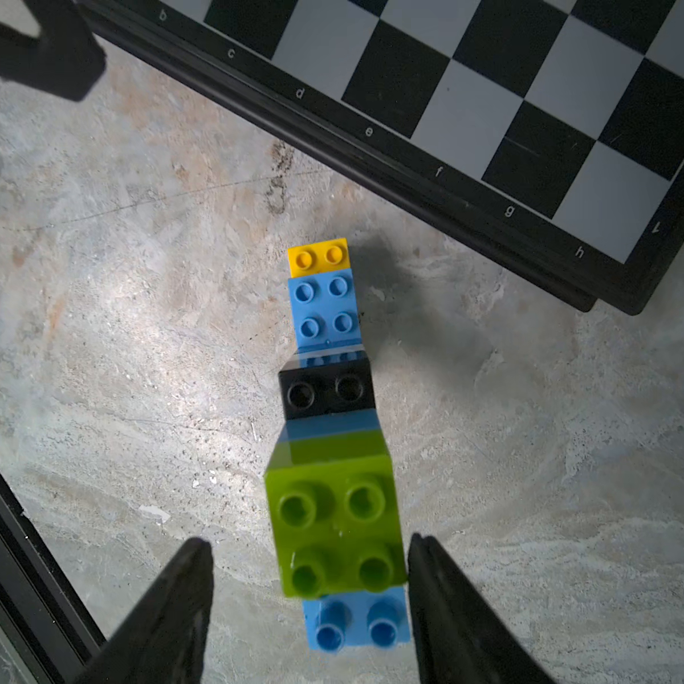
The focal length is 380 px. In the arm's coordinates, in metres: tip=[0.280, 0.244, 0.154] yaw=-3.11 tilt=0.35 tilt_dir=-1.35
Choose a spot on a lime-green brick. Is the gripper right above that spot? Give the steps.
Lime-green brick: pixel (328, 476)
Going straight down, the gripper lands at: (305, 556)
Gap right in the picture ≈ 0.006 m
Gap up in the picture ≈ 0.020 m
Picture right, in the arm's axes = (cos(yaw), sin(yaw)) = (cos(-3.11), sin(-3.11)) = (-1.000, -0.032)
Picture up, in the arm's axes = (-sin(yaw), cos(yaw)) = (0.032, -1.000)
Move = gap right × picture right + gap up × picture up = 0.006 × (-1.000, -0.032) + 0.020 × (0.032, -1.000) = (-0.005, -0.020) m
New position = tip + move = (0.280, 0.244) + (-0.005, -0.020) = (0.275, 0.224) m
Length of the move = √((-0.005)² + (-0.020)²) = 0.021 m
Lined up (within 0.02 m)? 0.021 ≥ 0.02, so no
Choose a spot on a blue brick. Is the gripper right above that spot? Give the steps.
Blue brick: pixel (320, 295)
Going straight down, the gripper lands at: (305, 556)
Gap right in the picture ≈ 0.001 m
Gap up in the picture ≈ 0.059 m
Picture right, in the arm's axes = (cos(yaw), sin(yaw)) = (cos(-3.11), sin(-3.11)) = (-1.000, -0.032)
Picture up, in the arm's axes = (-sin(yaw), cos(yaw)) = (0.032, -1.000)
Move = gap right × picture right + gap up × picture up = 0.001 × (-1.000, -0.032) + 0.059 × (0.032, -1.000) = (0.001, -0.059) m
New position = tip + move = (0.280, 0.244) + (0.001, -0.059) = (0.281, 0.185) m
Length of the move = √(0.001² + (-0.059)²) = 0.059 m
Lined up (within 0.02 m)? 0.059 ≥ 0.02, so no
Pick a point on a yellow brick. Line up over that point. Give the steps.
Yellow brick: pixel (320, 257)
Going straight down, the gripper lands at: (305, 556)
Gap right in the picture ≈ 0.000 m
Gap up in the picture ≈ 0.075 m
Picture right, in the arm's axes = (cos(yaw), sin(yaw)) = (cos(-3.11), sin(-3.11)) = (-1.000, -0.032)
Picture up, in the arm's axes = (-sin(yaw), cos(yaw)) = (0.032, -1.000)
Move = gap right × picture right + gap up × picture up = 0.000 × (-1.000, -0.032) + 0.075 × (0.032, -1.000) = (0.002, -0.075) m
New position = tip + move = (0.280, 0.244) + (0.002, -0.075) = (0.282, 0.169) m
Length of the move = √(0.002² + (-0.075)²) = 0.075 m
Lined up already (within 0.02 m)? 0.075 ≥ 0.02, so no
